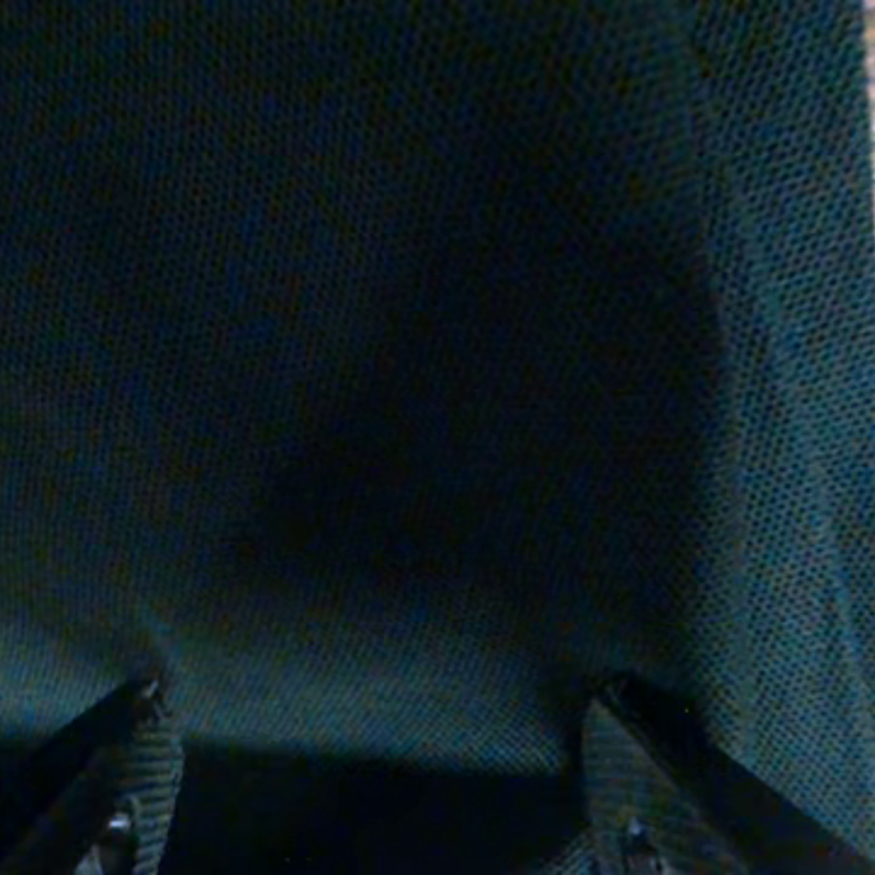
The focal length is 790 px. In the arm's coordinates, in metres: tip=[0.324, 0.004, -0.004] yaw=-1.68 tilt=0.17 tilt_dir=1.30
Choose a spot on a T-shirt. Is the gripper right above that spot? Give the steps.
T-shirt: at (217, 319)
Where the gripper would land: (383, 690)
Offset right in the picture ≈ -0.019 m
Offset up in the picture ≈ 0.047 m
Picture right, in the arm's axes = (cos(yaw), sin(yaw)) = (cos(-1.68), sin(-1.68)) = (-0.109, -0.994)
Picture up, in the arm's axes = (-sin(yaw), cos(yaw)) = (0.994, -0.109)
Move = offset right × picture right + offset up × picture up = -0.019 × (-0.109, -0.994) + 0.047 × (0.994, -0.109) = (0.049, 0.014) m
Target = tip + move = (0.324, 0.004) + (0.049, 0.014) = (0.373, 0.018) m
Distance to move = √(0.049² + 0.014²) = 0.051 m
Lined up (within 0.02 m)? 0.051 ≥ 0.02, so no
